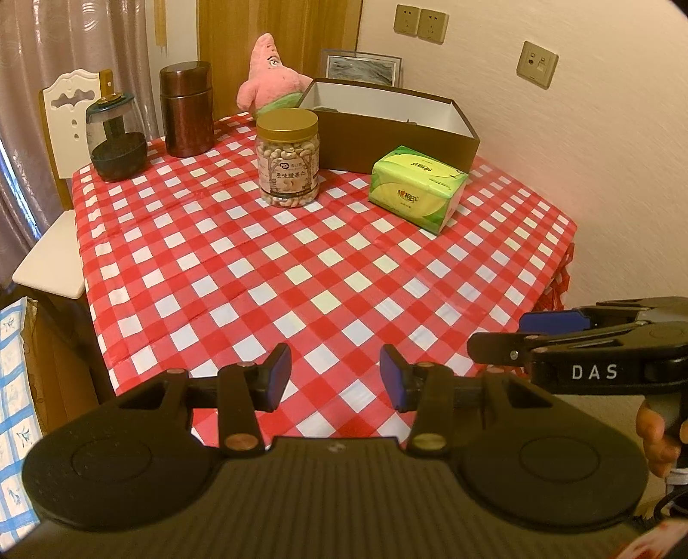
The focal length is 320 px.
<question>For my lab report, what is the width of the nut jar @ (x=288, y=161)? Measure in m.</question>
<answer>About 0.095 m across.</answer>
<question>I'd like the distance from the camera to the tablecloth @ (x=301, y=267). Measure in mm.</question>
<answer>Depth: 423 mm.</answer>
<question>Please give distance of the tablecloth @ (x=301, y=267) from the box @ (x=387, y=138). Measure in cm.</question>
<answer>Somewhere around 28.9 cm.</answer>
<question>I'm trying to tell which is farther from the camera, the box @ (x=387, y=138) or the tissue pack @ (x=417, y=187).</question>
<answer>the box</answer>
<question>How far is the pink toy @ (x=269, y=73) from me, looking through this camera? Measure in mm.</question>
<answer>I'd say 633 mm.</answer>
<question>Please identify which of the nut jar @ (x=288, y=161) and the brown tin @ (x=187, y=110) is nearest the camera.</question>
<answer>I'd say the nut jar.</answer>
